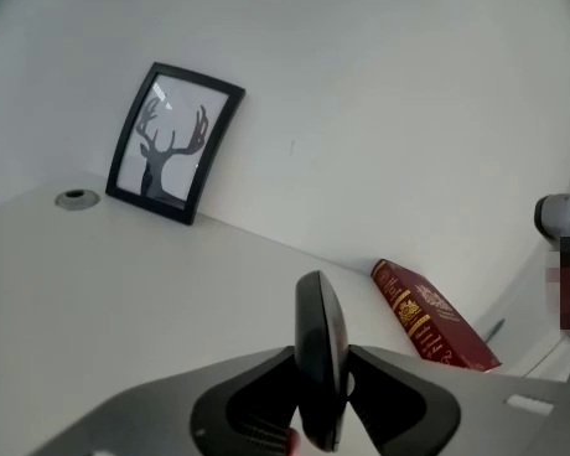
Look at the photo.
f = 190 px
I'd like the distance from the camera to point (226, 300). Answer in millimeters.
Approx. 189 mm

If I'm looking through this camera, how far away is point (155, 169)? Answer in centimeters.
Approx. 25.8 cm

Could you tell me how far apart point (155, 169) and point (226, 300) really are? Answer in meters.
Approx. 0.219 m

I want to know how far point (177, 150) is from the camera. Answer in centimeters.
Approx. 25.5 cm

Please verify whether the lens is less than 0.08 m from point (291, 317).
No

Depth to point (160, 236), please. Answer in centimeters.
Approx. 23.4 cm

